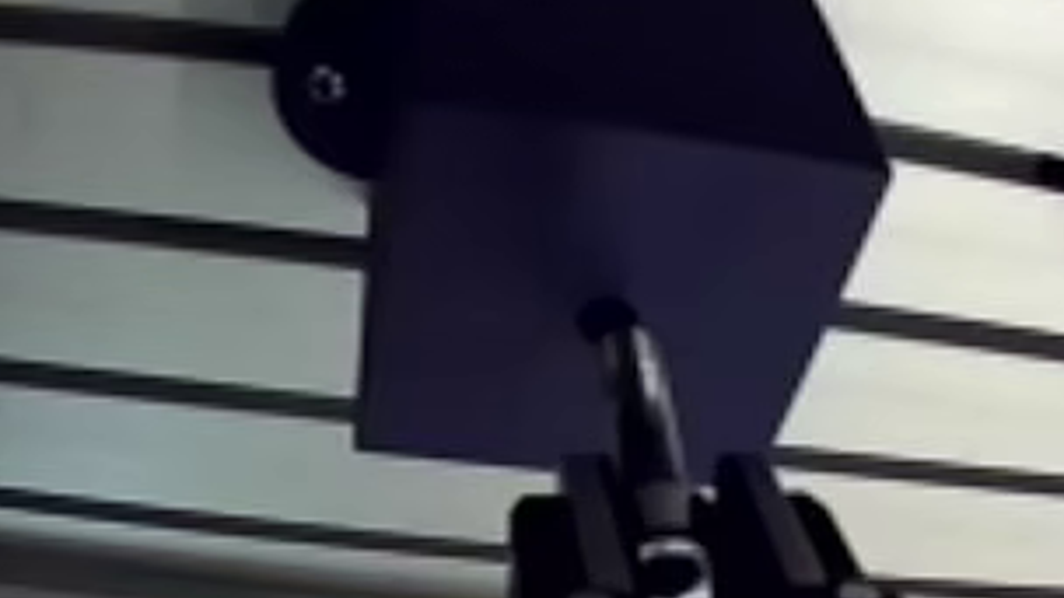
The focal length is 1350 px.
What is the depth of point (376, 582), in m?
0.38
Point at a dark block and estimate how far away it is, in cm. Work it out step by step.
Pixel: (635, 155)
Endpoints: (386, 173), (860, 244)
Size in the image = sqrt((860 - 386)^2 + (244 - 173)^2) = 479 px
Actual size: about 7.5 cm
Distance = focal length * actual size / size in the image = 1350 * 7.5 / 479 = 21.1 cm
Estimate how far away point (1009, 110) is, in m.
0.27
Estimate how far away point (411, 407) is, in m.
0.23
